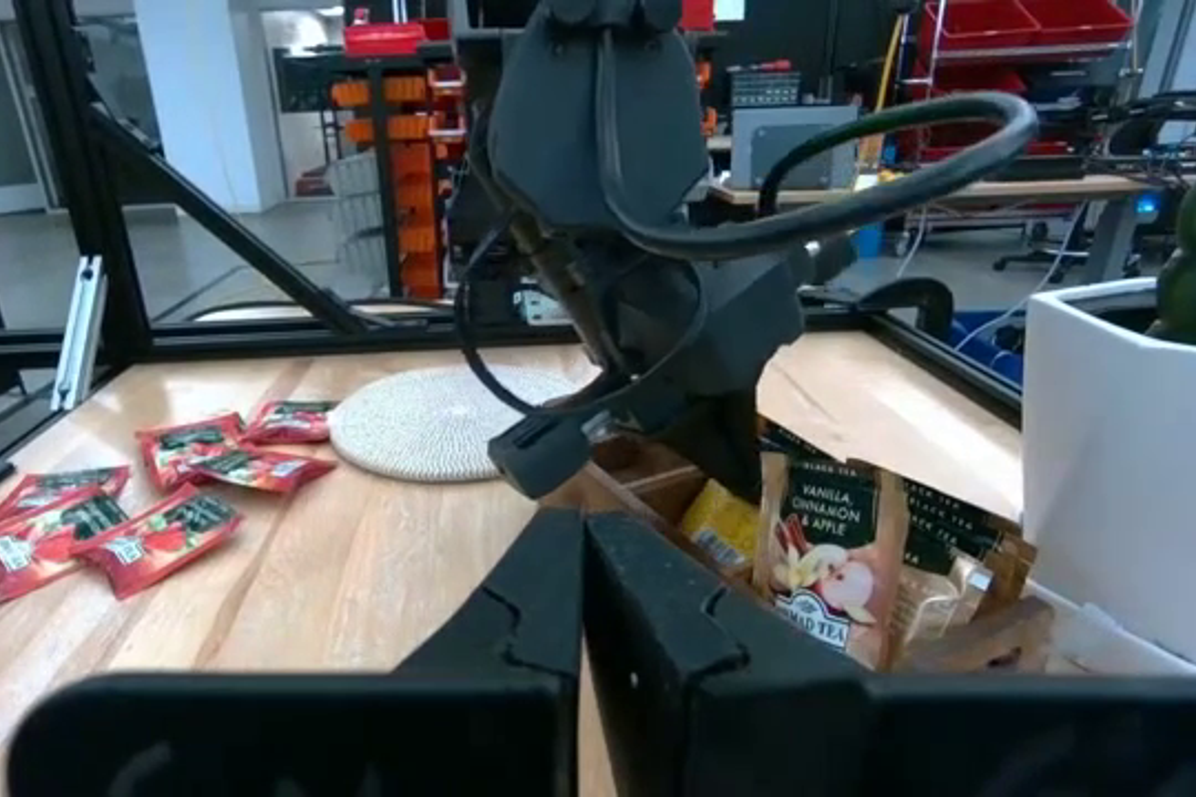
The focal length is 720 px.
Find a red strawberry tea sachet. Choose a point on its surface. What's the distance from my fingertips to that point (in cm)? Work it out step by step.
Where the fingertips would meet: at (580, 525), depth ≈ 10.9 cm
Red strawberry tea sachet: at (275, 472), depth ≈ 46.1 cm
Forward = object depth − fingertip depth = 46.1 − 10.9 = 35.2 cm
Right of the fingertips ≈ -16.0 cm
Down from the fingertips ≈ 2.6 cm
Total distance = √(forward² + right² + down²) = √(35.2² + (-16.0)² + 2.6²) = 38.8 cm
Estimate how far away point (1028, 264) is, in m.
3.71
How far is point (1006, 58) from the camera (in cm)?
337.6
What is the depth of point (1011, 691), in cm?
3.6
